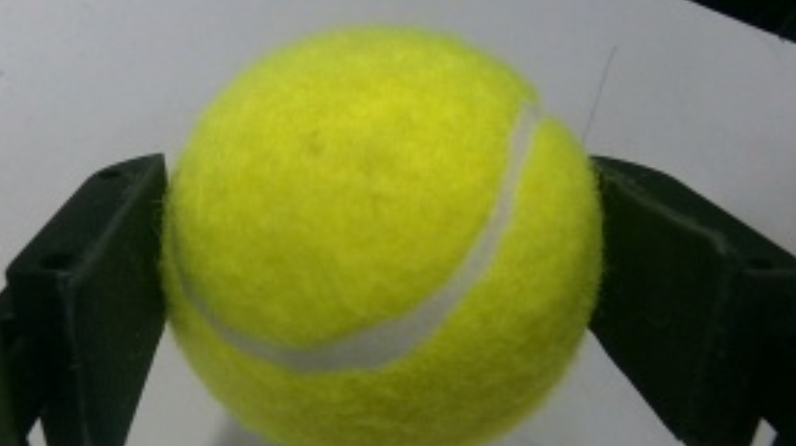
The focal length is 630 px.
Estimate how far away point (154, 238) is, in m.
0.099
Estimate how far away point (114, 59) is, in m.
0.220
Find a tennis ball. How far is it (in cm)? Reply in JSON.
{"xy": [380, 247], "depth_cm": 7.6}
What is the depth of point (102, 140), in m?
0.200
